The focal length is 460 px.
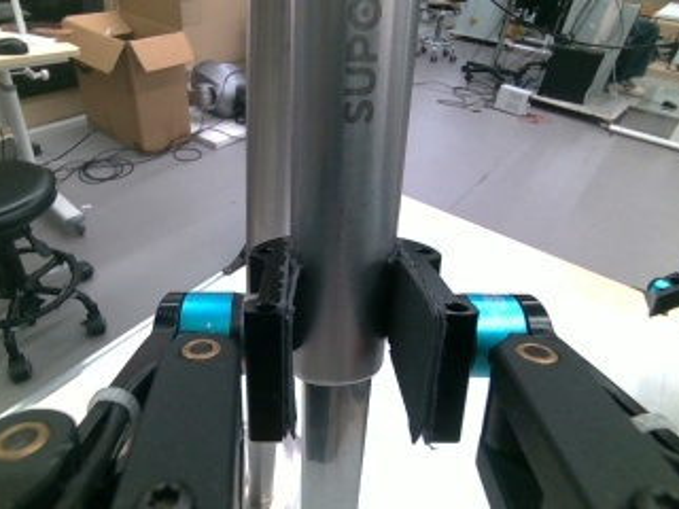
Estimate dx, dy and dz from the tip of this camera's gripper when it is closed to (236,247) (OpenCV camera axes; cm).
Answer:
(-37.2, -3.4, 152.4)

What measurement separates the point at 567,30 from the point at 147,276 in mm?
3311

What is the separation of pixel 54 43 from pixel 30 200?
1.902 ft

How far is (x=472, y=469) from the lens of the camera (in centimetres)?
40.6

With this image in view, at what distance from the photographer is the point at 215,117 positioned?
7.983 feet

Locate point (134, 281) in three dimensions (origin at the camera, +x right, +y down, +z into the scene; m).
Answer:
(-0.656, 0.085, 1.417)

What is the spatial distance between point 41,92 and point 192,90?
74.0cm

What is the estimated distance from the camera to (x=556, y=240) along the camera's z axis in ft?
6.387

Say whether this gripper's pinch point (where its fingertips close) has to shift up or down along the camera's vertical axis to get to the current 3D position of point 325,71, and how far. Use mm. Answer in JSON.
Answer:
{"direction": "up", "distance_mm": 39}

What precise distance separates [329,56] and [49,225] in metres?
1.831

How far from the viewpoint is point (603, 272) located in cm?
180.5

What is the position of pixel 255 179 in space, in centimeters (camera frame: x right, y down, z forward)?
(-3.3, -2.9, 17.5)

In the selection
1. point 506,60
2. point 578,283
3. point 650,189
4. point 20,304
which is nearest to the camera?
point 578,283

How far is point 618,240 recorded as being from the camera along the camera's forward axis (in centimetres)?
200.7

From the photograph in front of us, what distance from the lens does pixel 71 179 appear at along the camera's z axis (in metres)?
1.843

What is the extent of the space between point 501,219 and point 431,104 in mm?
1409

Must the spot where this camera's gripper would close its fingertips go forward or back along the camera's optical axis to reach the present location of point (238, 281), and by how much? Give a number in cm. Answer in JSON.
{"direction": "forward", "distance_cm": 46.3}

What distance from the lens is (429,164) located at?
94.44 inches

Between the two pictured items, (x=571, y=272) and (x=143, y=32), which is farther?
(x=143, y=32)

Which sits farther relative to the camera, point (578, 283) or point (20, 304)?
point (20, 304)

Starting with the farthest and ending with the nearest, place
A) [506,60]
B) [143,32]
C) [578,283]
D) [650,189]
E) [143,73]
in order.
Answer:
[506,60], [650,189], [143,32], [143,73], [578,283]

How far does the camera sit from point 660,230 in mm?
2132

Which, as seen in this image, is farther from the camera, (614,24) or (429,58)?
(429,58)

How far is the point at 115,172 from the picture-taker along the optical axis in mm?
1933

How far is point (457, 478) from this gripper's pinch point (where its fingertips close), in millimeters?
352

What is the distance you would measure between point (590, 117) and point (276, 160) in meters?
3.664

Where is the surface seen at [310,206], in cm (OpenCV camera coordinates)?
(-0.6, -0.9, 8.7)
